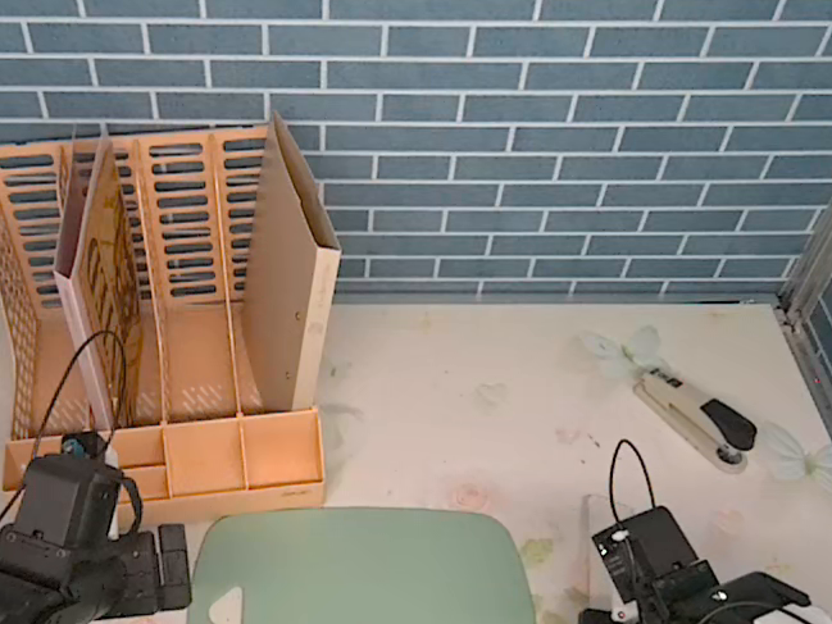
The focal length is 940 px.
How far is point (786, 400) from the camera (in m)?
1.148
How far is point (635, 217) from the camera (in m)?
1.178
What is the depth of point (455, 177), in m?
1.126
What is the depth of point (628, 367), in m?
1.173
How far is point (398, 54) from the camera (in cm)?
99.7
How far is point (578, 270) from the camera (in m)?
1.241
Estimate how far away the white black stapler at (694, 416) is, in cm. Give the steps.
Endpoints: (638, 378), (749, 455)
Actual size ≈ 14.9 cm
Size in pixels = sqrt((749 - 638)^2 + (455 - 378)^2) = 135 px
Distance from the camera = focal length * actual size / size in pixels = 940 * 14.9 / 135 = 103.7 cm
